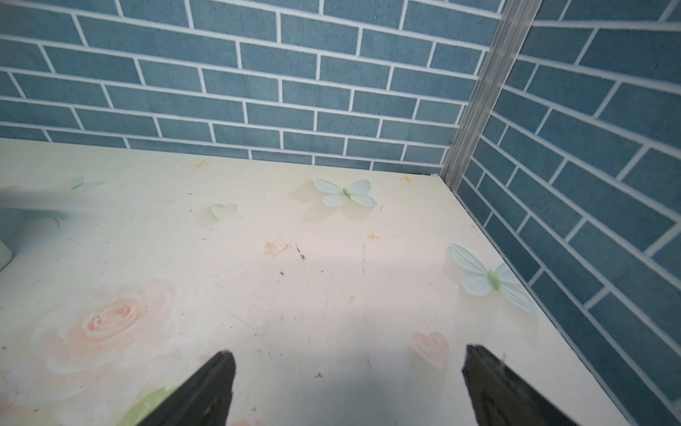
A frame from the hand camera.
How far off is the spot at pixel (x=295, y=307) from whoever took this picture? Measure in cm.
around 23.6 centimetres
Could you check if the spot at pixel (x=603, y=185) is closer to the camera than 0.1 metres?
no
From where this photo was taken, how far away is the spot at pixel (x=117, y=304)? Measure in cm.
around 21.4 centimetres
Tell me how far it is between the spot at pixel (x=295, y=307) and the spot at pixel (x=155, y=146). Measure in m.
around 0.444 metres
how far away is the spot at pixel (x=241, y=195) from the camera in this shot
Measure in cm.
around 36.3 centimetres
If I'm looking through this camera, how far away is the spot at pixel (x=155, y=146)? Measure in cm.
around 46.1 centimetres
